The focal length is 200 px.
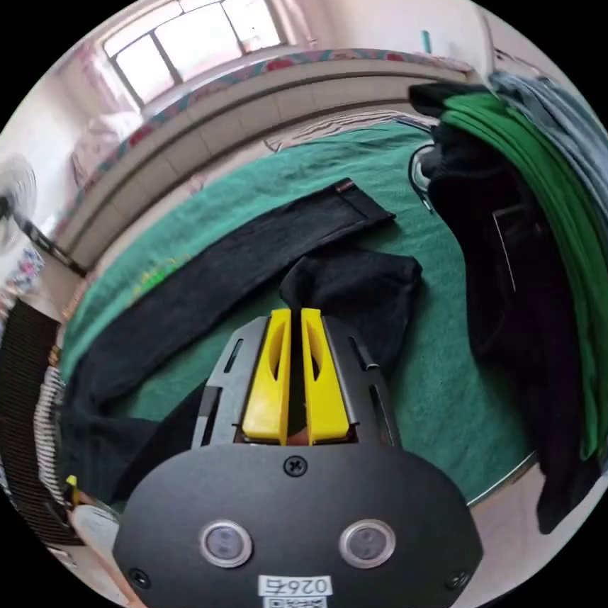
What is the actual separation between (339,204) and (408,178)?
14.1 centimetres

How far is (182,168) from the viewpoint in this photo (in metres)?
0.832

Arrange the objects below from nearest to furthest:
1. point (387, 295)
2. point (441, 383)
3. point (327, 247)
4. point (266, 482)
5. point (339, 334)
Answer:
point (266, 482) < point (339, 334) < point (441, 383) < point (387, 295) < point (327, 247)

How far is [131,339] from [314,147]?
1.799 ft

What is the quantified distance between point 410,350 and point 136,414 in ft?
1.318

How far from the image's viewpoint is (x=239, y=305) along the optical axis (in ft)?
0.809

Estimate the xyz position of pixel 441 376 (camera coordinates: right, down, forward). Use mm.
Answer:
(128, 65, 153)

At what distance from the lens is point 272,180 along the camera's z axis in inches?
14.29

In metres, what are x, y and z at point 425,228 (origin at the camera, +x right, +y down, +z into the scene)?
(0.161, -0.102, 0.229)

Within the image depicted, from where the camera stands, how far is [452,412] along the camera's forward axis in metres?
0.134

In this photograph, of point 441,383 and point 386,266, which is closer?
point 441,383

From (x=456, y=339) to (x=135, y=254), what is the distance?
67.0 centimetres

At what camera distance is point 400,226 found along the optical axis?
240mm

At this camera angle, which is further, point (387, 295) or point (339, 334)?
point (387, 295)

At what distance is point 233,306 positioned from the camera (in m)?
0.245

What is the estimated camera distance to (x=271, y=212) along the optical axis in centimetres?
30.2

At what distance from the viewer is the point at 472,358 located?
149 mm

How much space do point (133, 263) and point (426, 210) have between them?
2.088 ft

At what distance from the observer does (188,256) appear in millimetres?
335

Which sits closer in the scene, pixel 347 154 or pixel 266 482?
pixel 266 482

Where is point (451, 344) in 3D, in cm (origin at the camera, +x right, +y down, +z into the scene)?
(14.4, 3.8, 16.2)

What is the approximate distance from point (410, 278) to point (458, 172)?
0.113 m

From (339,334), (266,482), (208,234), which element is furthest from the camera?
(208,234)
